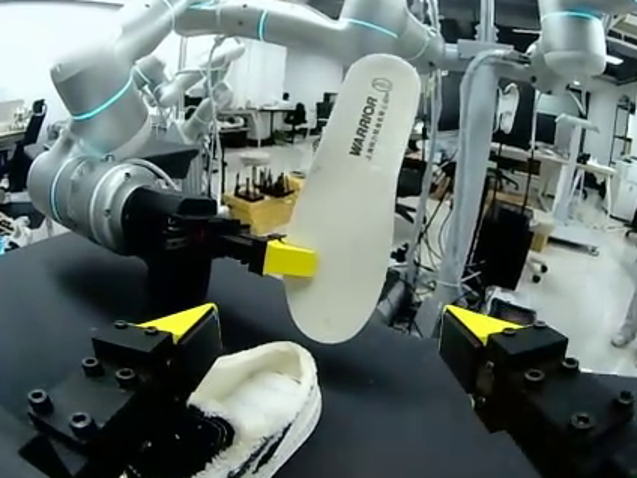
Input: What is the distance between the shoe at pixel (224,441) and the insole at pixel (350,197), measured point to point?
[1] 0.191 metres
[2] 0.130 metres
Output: [1] 0.191 metres
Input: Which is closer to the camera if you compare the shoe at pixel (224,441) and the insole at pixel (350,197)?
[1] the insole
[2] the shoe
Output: [2] the shoe
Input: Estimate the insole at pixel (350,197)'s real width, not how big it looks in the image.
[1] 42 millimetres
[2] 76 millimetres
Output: [2] 76 millimetres
